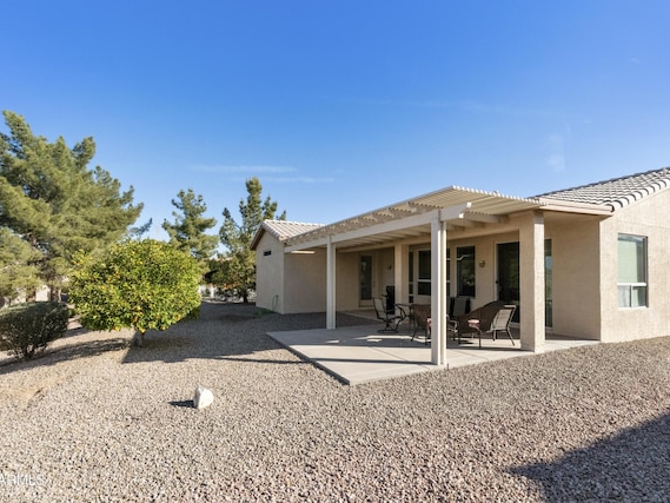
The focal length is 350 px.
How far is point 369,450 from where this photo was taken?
337cm

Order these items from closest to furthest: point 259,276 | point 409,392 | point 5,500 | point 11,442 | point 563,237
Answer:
point 5,500 → point 11,442 → point 409,392 → point 563,237 → point 259,276

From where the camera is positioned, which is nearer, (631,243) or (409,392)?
(409,392)

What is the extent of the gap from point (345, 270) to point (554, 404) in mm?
12173

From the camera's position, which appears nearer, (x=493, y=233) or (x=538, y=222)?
(x=538, y=222)

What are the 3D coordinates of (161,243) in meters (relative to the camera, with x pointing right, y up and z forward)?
(-4.17, 0.19, 8.46)

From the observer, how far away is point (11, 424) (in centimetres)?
416

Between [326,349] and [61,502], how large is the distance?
5.44m

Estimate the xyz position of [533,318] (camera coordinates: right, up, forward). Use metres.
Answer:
(4.06, -1.37, 7.12)

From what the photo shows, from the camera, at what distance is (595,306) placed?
25.9 feet

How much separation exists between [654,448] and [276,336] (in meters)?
7.71

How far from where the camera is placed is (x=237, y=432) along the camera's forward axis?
3805 millimetres

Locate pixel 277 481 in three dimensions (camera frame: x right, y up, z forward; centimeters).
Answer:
(-48, -190, 290)

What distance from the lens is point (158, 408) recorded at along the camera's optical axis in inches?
180

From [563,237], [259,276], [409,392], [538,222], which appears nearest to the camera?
[409,392]

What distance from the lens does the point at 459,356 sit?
22.6 ft

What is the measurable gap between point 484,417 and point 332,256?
712 centimetres

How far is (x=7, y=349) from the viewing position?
785 cm

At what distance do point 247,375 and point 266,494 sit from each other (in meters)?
3.40

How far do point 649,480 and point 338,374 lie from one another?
383 centimetres

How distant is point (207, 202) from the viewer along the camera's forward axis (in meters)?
24.4

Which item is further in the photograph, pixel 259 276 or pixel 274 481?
pixel 259 276

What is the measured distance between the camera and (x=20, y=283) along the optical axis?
39.3 feet
